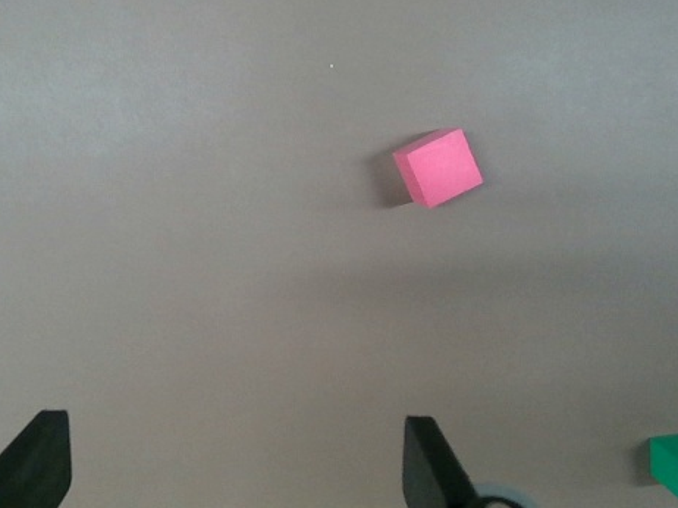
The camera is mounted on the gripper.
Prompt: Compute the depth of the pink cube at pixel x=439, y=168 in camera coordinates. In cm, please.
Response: 55.7

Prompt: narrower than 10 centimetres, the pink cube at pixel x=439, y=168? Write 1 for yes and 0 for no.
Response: 1

